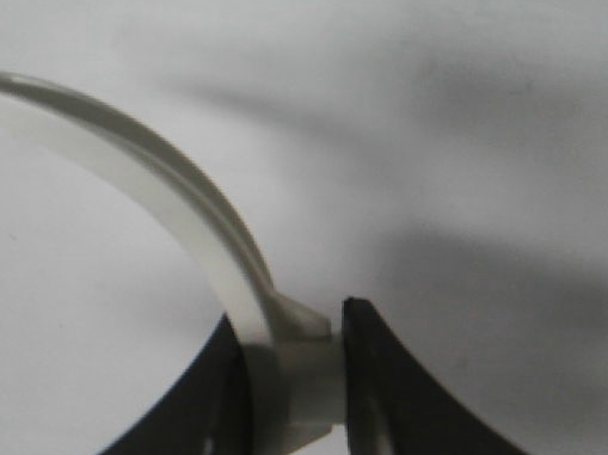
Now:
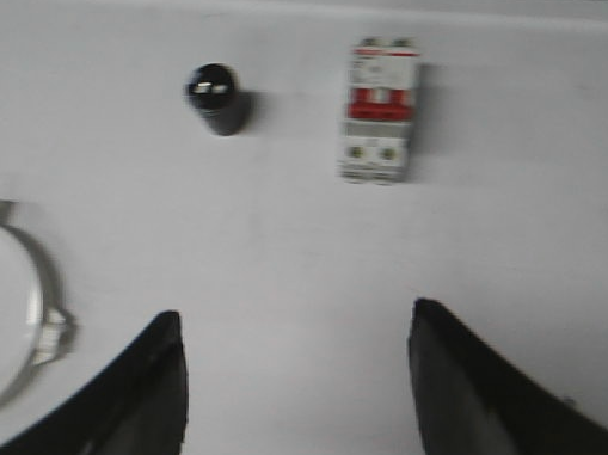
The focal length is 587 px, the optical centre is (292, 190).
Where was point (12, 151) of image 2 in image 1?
out of view
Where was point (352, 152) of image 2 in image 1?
out of view
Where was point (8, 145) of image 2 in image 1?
out of view
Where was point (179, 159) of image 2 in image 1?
out of view
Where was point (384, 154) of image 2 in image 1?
out of view
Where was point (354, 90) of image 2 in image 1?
out of view
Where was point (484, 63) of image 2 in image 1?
out of view
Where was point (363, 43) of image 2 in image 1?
out of view
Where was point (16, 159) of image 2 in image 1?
out of view
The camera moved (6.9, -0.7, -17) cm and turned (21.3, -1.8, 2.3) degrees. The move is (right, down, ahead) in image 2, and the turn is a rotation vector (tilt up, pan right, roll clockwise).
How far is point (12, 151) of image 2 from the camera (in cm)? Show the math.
Same point in image 1: out of view, so can't triangulate
Estimated depth ~ 38.8 cm
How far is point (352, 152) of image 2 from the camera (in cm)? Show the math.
Same point in image 1: out of view, so can't triangulate
Estimated depth ~ 32.3 cm
